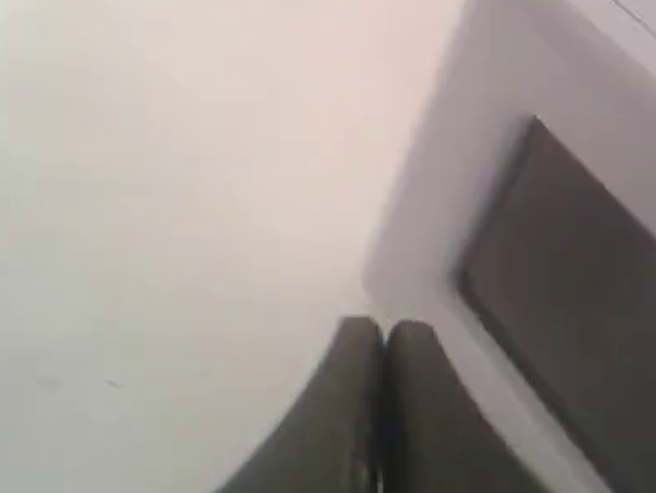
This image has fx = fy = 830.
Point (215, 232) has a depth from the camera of 0.52 m.
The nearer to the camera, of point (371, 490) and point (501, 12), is point (371, 490).
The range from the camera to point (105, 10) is 0.64 m.
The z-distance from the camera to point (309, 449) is 0.08 m.
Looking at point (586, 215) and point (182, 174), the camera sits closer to point (586, 215).
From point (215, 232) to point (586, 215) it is 0.25 m.
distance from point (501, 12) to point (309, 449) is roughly 0.29 m
